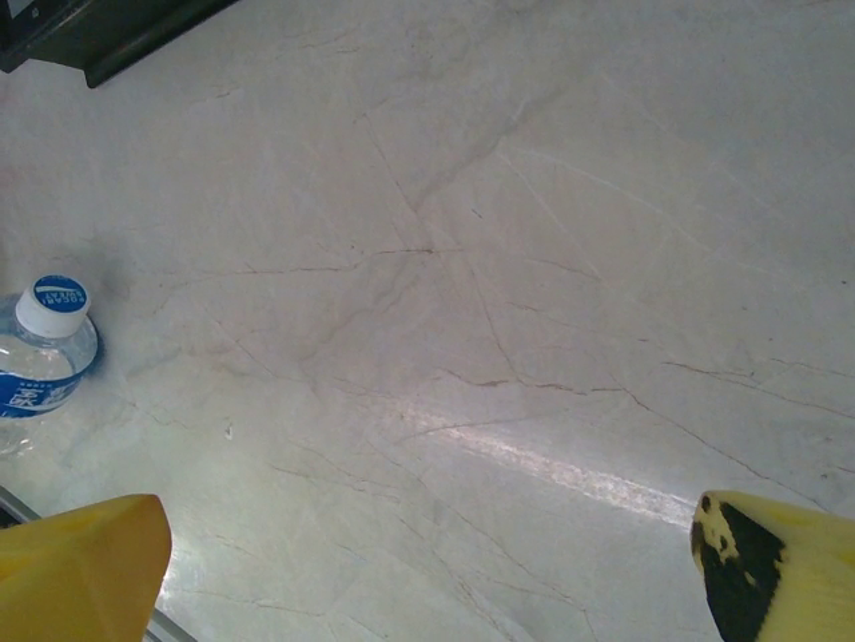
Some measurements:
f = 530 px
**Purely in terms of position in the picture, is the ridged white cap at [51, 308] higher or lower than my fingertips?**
Higher.

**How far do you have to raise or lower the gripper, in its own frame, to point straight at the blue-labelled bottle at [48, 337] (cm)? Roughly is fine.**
6 cm down.

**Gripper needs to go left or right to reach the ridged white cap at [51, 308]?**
Left.

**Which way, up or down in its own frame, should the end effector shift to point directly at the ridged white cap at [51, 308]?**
Down.

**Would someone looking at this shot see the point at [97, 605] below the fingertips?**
Yes.

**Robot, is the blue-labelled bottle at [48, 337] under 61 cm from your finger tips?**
Yes.

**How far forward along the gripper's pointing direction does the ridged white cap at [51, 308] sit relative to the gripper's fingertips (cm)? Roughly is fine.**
Around 18 cm.

